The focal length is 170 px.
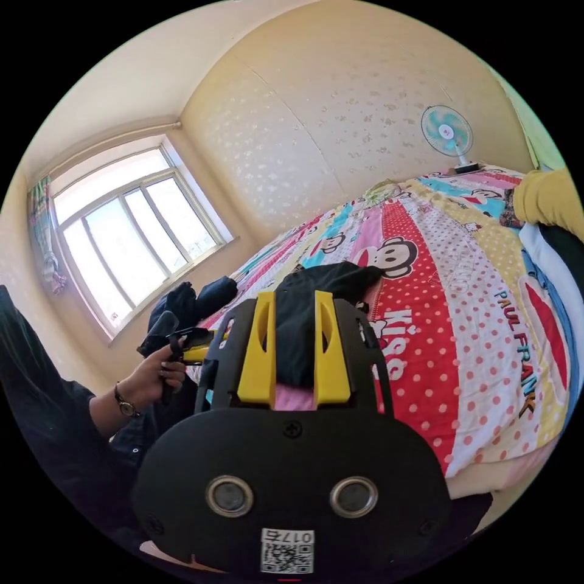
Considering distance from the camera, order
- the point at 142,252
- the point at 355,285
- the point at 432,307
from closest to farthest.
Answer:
the point at 432,307 → the point at 355,285 → the point at 142,252

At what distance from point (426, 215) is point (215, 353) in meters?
0.58

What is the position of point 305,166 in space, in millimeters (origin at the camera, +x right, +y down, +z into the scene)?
(112, -1132, 1213)

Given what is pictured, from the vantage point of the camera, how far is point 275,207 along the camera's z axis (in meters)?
1.62

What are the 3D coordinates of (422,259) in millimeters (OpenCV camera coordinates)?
(238, -71, 255)

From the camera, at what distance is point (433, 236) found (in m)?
0.28

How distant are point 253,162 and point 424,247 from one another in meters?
1.78

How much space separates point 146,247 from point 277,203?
1386mm

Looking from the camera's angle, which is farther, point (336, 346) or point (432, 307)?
point (432, 307)

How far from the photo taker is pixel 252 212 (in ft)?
5.87

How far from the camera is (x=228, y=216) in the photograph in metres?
1.78

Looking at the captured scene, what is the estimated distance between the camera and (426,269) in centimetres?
23.2

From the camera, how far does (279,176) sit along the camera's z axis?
1.37 metres

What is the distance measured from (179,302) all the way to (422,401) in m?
0.84

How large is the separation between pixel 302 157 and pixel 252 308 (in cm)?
161.4

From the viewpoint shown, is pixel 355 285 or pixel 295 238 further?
pixel 295 238

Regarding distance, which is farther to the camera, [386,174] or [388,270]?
[386,174]

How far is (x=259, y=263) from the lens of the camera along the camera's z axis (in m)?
1.04

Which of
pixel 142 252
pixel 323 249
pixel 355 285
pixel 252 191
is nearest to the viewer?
pixel 355 285

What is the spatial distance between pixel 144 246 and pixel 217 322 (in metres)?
1.46

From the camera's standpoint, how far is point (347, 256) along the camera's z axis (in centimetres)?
46.3

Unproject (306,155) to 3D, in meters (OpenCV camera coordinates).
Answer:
(0.115, -1.202, 1.144)

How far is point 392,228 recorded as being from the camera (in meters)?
0.43
